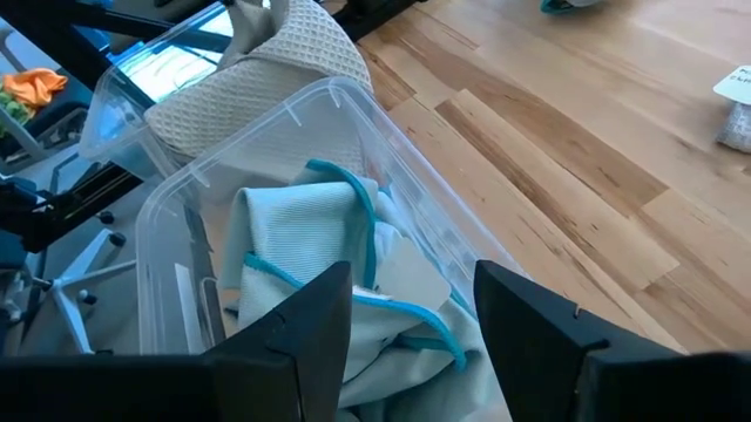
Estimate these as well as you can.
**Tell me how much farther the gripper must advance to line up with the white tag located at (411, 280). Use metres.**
0.099

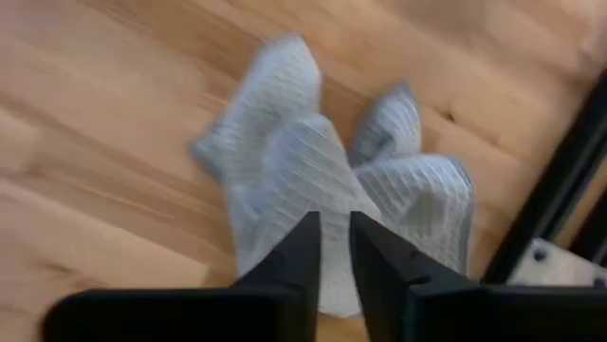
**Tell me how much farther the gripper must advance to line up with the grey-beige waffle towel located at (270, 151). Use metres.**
0.068

